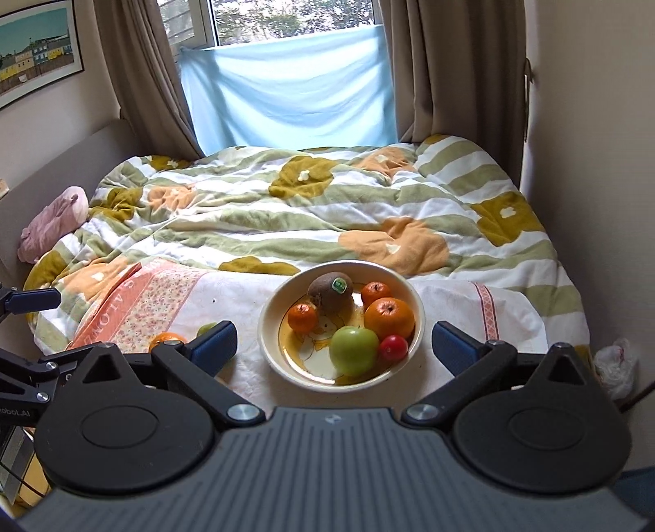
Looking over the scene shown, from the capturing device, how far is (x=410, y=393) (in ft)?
0.981

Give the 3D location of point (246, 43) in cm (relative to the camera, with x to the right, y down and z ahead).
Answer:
(-43.8, -108.1, 127.0)

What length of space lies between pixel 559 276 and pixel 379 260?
443 mm

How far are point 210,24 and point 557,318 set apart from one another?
6.221 feet

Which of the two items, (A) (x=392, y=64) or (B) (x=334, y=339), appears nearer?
(B) (x=334, y=339)

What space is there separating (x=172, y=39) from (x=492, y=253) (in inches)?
75.91

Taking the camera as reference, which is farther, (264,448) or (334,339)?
(334,339)

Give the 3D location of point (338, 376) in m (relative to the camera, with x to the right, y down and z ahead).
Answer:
(0.009, 0.139, 0.321)

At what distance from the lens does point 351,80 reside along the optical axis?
4.382ft

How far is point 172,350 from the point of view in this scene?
0.082m

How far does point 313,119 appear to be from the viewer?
1.483m

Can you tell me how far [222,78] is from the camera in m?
1.400

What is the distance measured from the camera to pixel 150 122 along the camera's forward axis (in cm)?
139.7

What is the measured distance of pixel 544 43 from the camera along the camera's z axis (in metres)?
0.738

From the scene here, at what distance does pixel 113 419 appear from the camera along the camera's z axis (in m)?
0.044

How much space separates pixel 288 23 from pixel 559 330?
164.3 centimetres

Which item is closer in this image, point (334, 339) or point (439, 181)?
point (334, 339)
